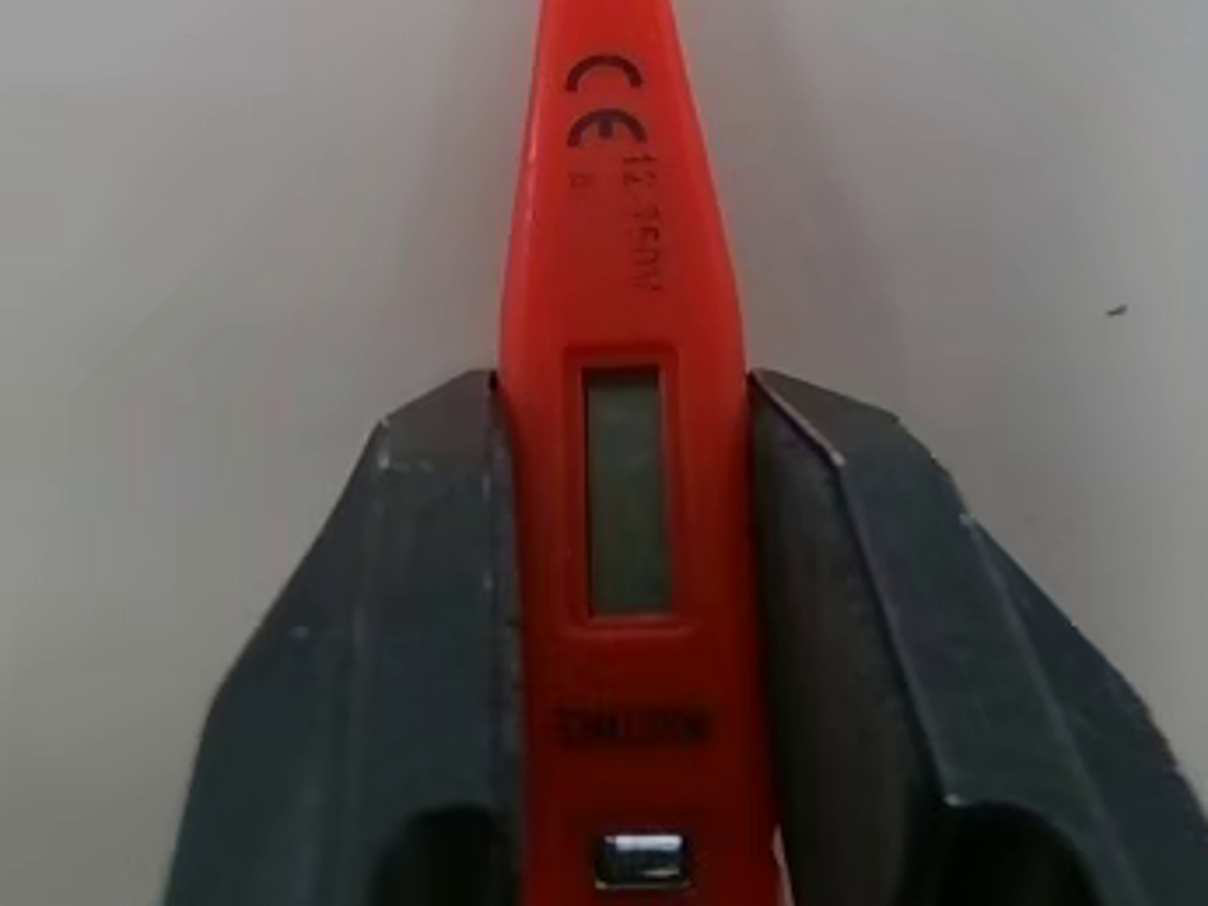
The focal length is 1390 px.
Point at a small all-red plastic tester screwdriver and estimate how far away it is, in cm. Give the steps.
Location: (625, 383)
Endpoints: (502, 400), (743, 394)
Size in the image = √((743 − 502)² + (400 − 394)²) = 241 px
Physical size ≈ 1.6 cm
Distance = focal length × physical size ÷ size in the image = 1390 × 1.6 ÷ 241 = 9.2 cm
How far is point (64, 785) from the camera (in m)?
0.10
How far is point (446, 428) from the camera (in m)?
0.09
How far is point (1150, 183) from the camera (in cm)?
11.0
